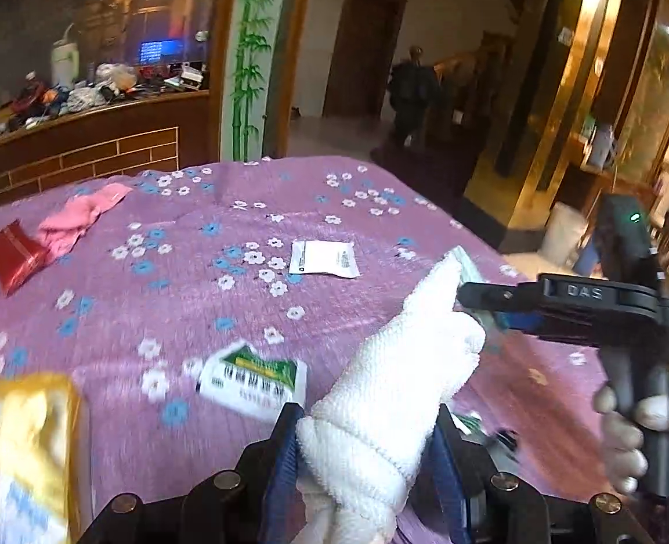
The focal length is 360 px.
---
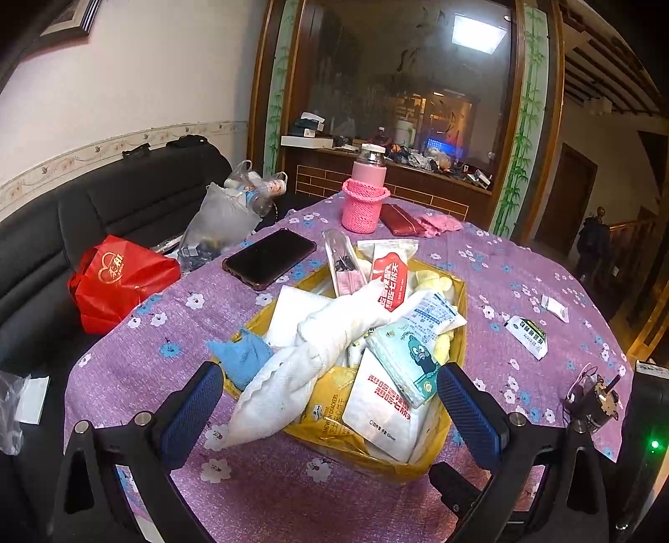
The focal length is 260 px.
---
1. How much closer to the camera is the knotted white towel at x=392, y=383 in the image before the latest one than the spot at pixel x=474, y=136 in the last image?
37.5 in
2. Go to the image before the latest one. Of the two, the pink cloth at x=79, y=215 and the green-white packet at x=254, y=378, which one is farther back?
the pink cloth
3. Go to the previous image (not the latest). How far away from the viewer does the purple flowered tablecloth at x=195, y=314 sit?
12.6 in
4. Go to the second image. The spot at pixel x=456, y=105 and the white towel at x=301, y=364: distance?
59.3 in
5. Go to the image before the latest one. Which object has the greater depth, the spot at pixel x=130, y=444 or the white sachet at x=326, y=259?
the white sachet at x=326, y=259
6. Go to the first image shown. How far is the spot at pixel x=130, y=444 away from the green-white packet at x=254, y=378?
4.2 in
